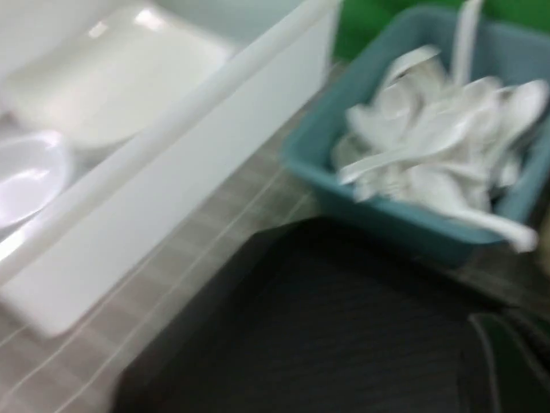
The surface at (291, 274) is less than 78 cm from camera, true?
Yes.
